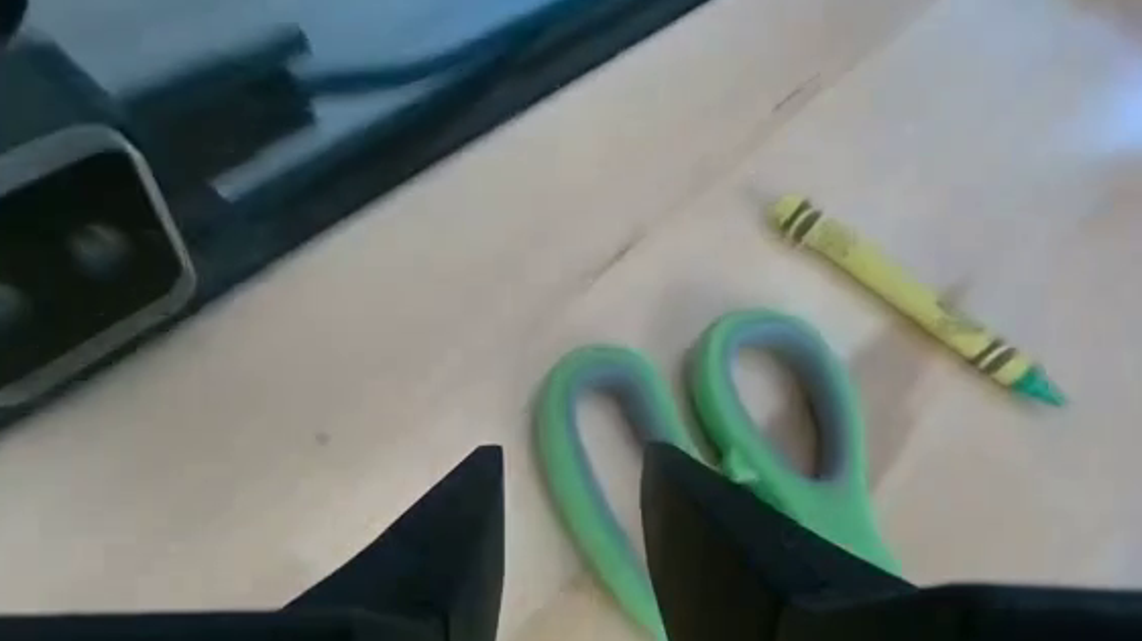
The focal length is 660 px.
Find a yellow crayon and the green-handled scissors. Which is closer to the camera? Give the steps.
Yellow crayon: pixel (809, 226), depth ~ 18.3 cm
Green-handled scissors: pixel (823, 499), depth ~ 13.7 cm
Comparison: 13.7 < 18.3
Answer: green-handled scissors
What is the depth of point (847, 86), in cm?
21.8
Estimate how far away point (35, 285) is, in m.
0.10
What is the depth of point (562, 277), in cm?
16.2
